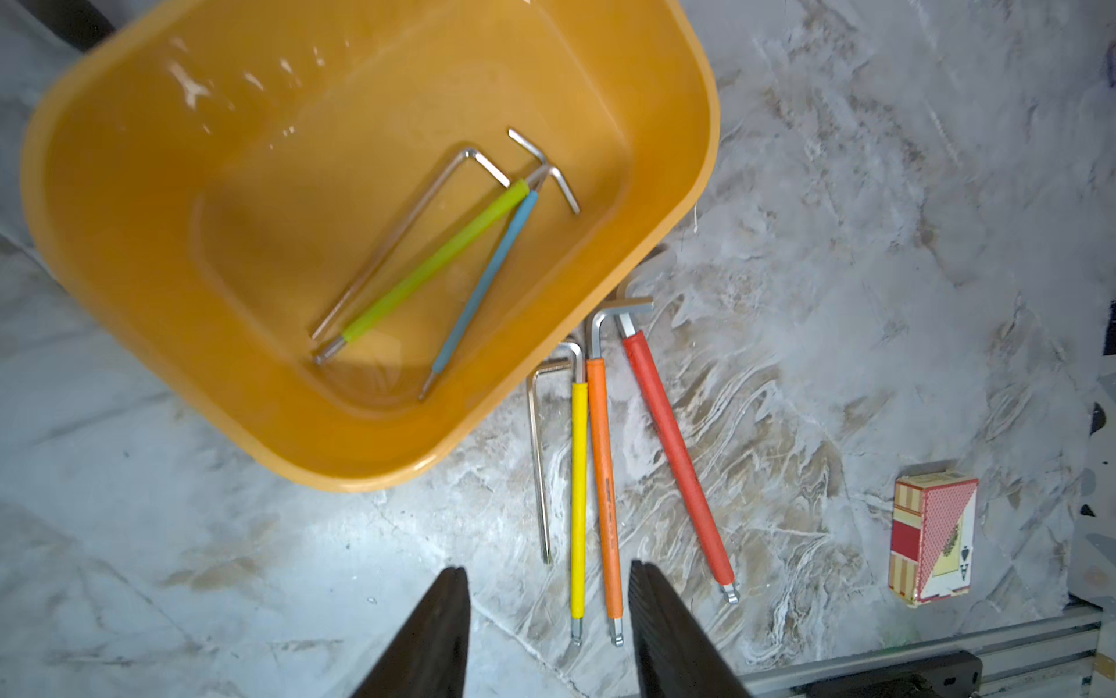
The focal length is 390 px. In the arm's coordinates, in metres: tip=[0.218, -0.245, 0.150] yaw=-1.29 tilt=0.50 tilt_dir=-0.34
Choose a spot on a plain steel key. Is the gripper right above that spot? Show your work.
Plain steel key: pixel (539, 466)
Where the gripper would land: (479, 436)
Error right in the image ≈ 0.036 m
Error up in the image ≈ -0.020 m
Image right, in the arm's axes = (cos(yaw), sin(yaw)) = (cos(-1.29), sin(-1.29)) = (0.277, -0.961)
Image up, in the arm's axes = (-sin(yaw), cos(yaw)) = (0.961, 0.277)
Move = error right × image right + error up × image up = 0.036 × (0.277, -0.961) + (-0.020) × (0.961, 0.277) = (-0.009, -0.040) m
Target = tip + move = (0.218, -0.245) + (-0.009, -0.040) = (0.209, -0.285) m
Distance to move = √((-0.009)² + (-0.040)²) = 0.041 m
Lined up (within 0.02 m)? 0.041 ≥ 0.02, so no
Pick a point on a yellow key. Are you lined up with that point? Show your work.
Yellow key: pixel (579, 495)
Where the gripper would land: (479, 436)
Error right in the image ≈ 0.059 m
Error up in the image ≈ -0.037 m
Image right, in the arm's axes = (cos(yaw), sin(yaw)) = (cos(-1.29), sin(-1.29)) = (0.277, -0.961)
Image up, in the arm's axes = (-sin(yaw), cos(yaw)) = (0.961, 0.277)
Move = error right × image right + error up × image up = 0.059 × (0.277, -0.961) + (-0.037) × (0.961, 0.277) = (-0.019, -0.067) m
Target = tip + move = (0.218, -0.245) + (-0.019, -0.067) = (0.199, -0.312) m
Distance to move = √((-0.019)² + (-0.067)²) = 0.070 m
Lined up (within 0.02 m)? 0.070 ≥ 0.02, so no
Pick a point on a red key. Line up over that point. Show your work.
Red key: pixel (675, 460)
Where the gripper would land: (479, 436)
Error right in the image ≈ 0.125 m
Error up in the image ≈ -0.021 m
Image right, in the arm's axes = (cos(yaw), sin(yaw)) = (cos(-1.29), sin(-1.29)) = (0.277, -0.961)
Image up, in the arm's axes = (-sin(yaw), cos(yaw)) = (0.961, 0.277)
Move = error right × image right + error up × image up = 0.125 × (0.277, -0.961) + (-0.021) × (0.961, 0.277) = (0.014, -0.126) m
Target = tip + move = (0.218, -0.245) + (0.014, -0.126) = (0.232, -0.371) m
Distance to move = √(0.014² + (-0.126)²) = 0.127 m
Lined up to begin with (within 0.02 m)? 0.127 ≥ 0.02, so no
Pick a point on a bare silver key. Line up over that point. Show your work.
Bare silver key: pixel (393, 242)
Where the gripper would land: (479, 436)
Error right in the image ≈ -0.044 m
Error up in the image ≈ 0.101 m
Image right, in the arm's axes = (cos(yaw), sin(yaw)) = (cos(-1.29), sin(-1.29)) = (0.277, -0.961)
Image up, in the arm's axes = (-sin(yaw), cos(yaw)) = (0.961, 0.277)
Move = error right × image right + error up × image up = -0.044 × (0.277, -0.961) + 0.101 × (0.961, 0.277) = (0.085, 0.070) m
Target = tip + move = (0.218, -0.245) + (0.085, 0.070) = (0.303, -0.175) m
Distance to move = √(0.085² + 0.070²) = 0.110 m
Lined up to begin with (within 0.02 m)? 0.110 ≥ 0.02, so no
